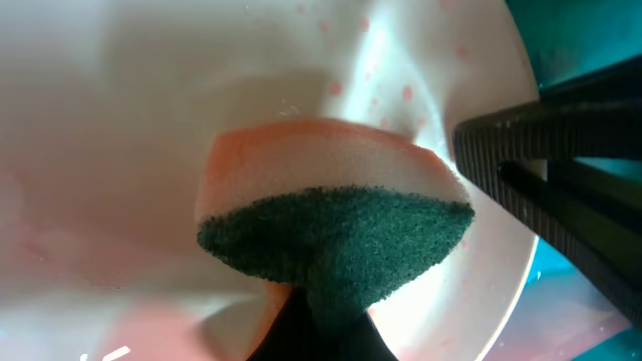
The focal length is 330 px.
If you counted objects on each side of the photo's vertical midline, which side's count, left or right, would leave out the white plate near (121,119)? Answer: right
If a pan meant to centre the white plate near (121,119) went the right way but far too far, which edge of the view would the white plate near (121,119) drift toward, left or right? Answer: right
